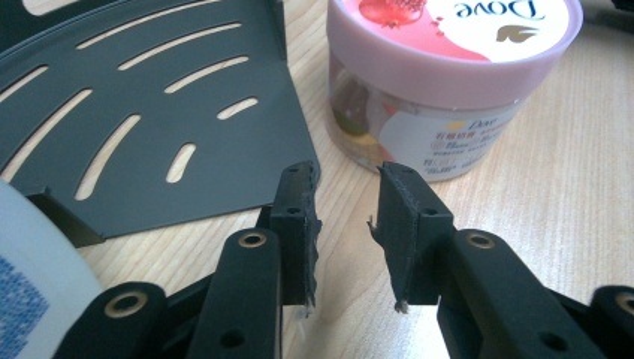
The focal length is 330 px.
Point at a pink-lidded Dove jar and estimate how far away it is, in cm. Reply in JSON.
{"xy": [441, 63], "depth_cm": 10.4}
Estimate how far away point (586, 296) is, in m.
0.13
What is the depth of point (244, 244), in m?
0.07
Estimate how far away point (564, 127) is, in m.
0.18
